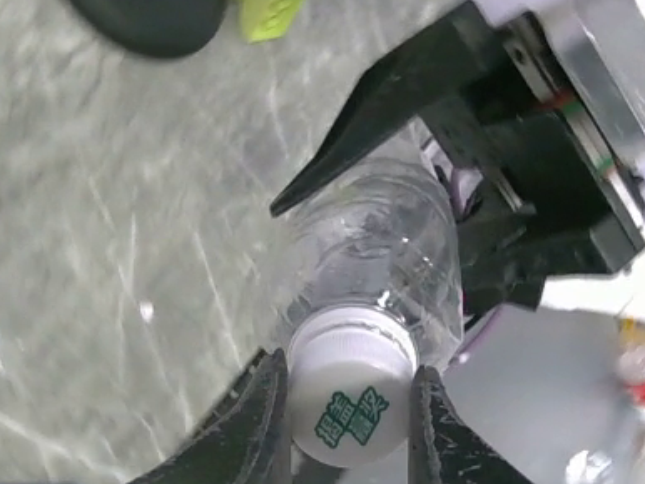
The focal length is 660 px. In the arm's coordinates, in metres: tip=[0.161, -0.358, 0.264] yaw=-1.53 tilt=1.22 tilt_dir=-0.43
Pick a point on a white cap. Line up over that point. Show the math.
White cap: at (346, 398)
Going straight down, the gripper lands at: (364, 373)
Offset right in the image ≈ -0.027 m
Offset up in the image ≈ -0.005 m
Image right, in the arm's axes = (cos(yaw), sin(yaw)) = (cos(-1.53), sin(-1.53)) = (0.041, -0.999)
Image up, in the arm's axes = (-sin(yaw), cos(yaw)) = (0.999, 0.041)
Move = offset right * image right + offset up * image up = -0.027 * (0.041, -0.999) + (-0.005) * (0.999, 0.041) = (-0.006, 0.027) m
New position = tip + move = (0.161, -0.358) + (-0.006, 0.027) = (0.155, -0.331) m
Distance to move = sqrt((-0.006)^2 + 0.027^2) = 0.028 m
Lined up before moving (within 0.02 m)? 0.028 >= 0.02, so no
